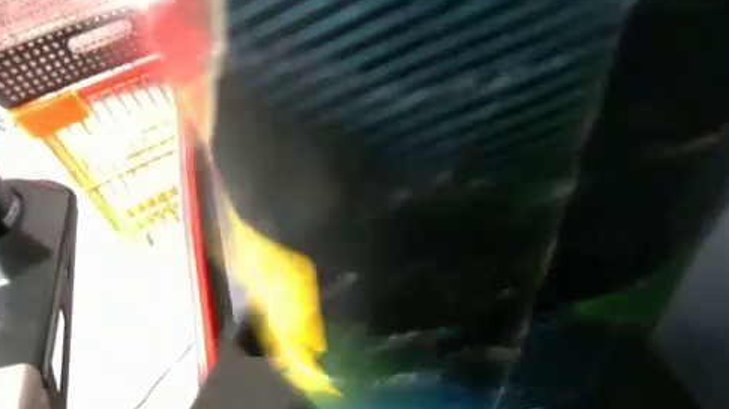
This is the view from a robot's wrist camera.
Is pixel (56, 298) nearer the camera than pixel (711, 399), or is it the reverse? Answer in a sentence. Comparing pixel (56, 298) with pixel (711, 399), the nearer to the camera is pixel (711, 399).
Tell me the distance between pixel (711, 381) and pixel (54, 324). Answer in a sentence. The segment joining pixel (711, 381) and pixel (54, 324) has a length of 42.1 cm.
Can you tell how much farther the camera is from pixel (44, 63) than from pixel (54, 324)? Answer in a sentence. The front-to-back separation from pixel (54, 324) back to pixel (44, 63) is 26.1 cm.
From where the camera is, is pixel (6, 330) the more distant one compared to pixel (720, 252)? Yes.
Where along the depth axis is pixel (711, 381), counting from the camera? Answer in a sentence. Pixel (711, 381) is at a depth of 17.9 cm.
